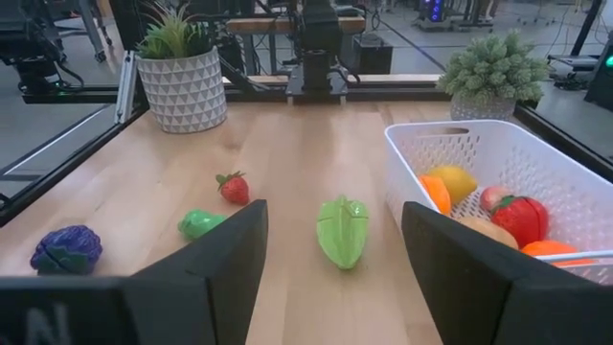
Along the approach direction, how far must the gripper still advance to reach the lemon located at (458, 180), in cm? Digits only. 20.9
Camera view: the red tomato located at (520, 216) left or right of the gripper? right
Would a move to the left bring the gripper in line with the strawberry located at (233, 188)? yes
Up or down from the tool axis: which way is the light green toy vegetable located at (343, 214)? down
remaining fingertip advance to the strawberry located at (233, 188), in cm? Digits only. 23.3
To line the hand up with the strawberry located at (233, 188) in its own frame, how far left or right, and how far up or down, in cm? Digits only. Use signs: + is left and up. (9.5, -9.0)
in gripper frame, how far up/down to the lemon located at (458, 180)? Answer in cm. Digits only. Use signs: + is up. -7.0
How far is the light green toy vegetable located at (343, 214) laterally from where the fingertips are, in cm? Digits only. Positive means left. -2.5
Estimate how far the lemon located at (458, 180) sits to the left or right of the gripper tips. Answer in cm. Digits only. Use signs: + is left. -15.2
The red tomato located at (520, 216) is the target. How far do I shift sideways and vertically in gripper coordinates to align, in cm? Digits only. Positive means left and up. (-19.1, -8.6)
